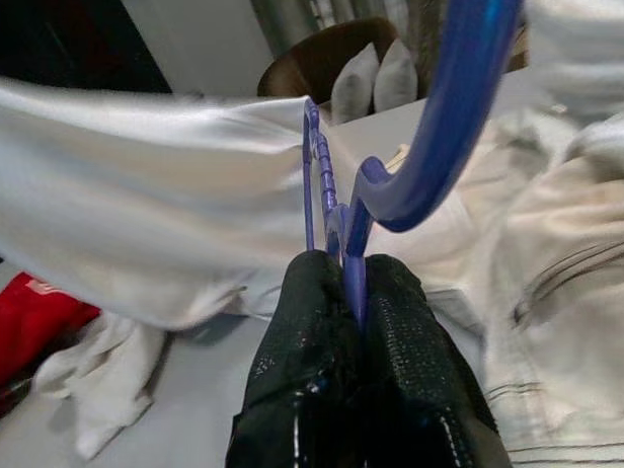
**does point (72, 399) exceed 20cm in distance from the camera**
yes

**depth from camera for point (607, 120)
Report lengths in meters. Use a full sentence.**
The distance from the camera to point (607, 120) is 0.213m.

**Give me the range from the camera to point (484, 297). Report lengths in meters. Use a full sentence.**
Point (484, 297) appears at a camera distance of 0.221m.

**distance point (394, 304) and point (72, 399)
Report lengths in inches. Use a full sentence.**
Going straight from point (394, 304) to point (72, 399) covers 16.4in.

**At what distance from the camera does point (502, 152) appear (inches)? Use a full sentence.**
Point (502, 152) lies at roughly 13.6in from the camera.

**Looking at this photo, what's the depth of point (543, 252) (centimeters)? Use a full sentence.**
Point (543, 252) lies at roughly 18.0cm from the camera.

